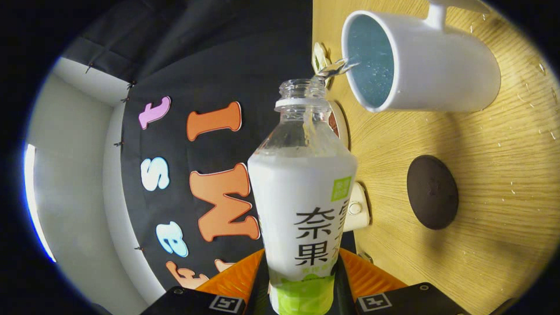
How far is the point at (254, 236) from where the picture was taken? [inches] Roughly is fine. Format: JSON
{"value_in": 28}

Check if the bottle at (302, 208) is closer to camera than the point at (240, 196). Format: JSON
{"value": true}

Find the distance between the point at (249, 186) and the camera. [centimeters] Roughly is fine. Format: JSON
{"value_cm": 73}

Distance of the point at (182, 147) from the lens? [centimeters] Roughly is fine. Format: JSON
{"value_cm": 83}

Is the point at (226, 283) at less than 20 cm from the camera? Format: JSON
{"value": true}

